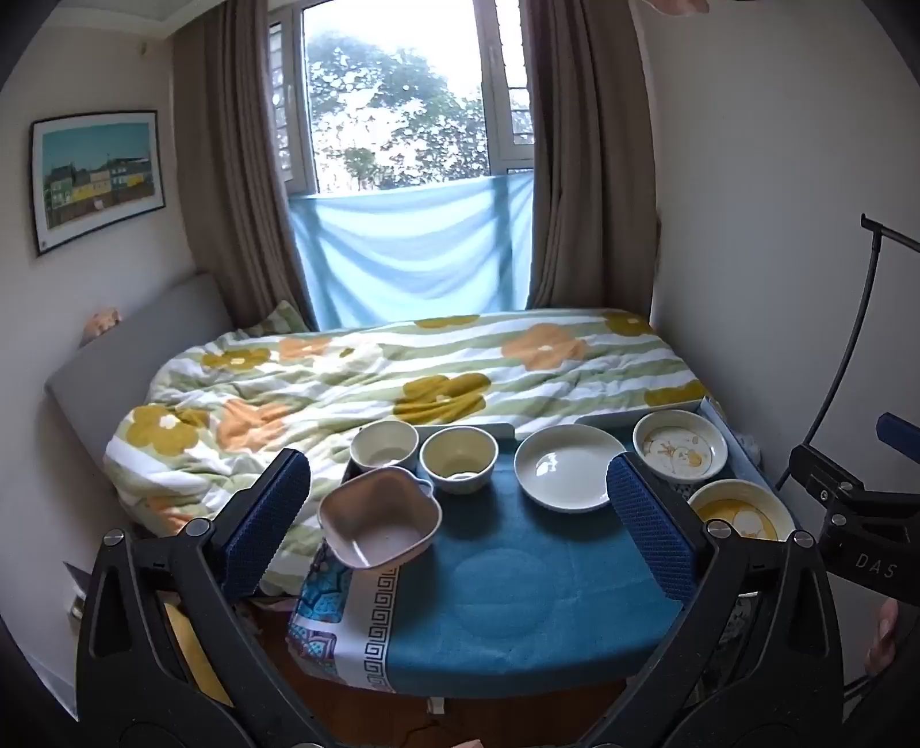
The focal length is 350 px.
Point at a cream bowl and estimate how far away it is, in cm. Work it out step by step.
Position in the image: (460, 459)
Edges: (420, 460), (496, 460)
Apparent span = 496 − 420 = 76 px
True span ≈ 11.3 cm
Depth = focal length × true span / apparent span = 350 × 11.3 / 76 = 52.0 cm
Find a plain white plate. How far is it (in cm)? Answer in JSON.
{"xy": [566, 475], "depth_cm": 49.6}
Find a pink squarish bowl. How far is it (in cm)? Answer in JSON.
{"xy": [379, 517], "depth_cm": 45.8}
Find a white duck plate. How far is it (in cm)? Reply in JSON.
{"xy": [679, 452], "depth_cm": 48.9}
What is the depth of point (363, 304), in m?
1.72
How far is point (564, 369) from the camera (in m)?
1.07
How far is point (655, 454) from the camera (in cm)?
50.1
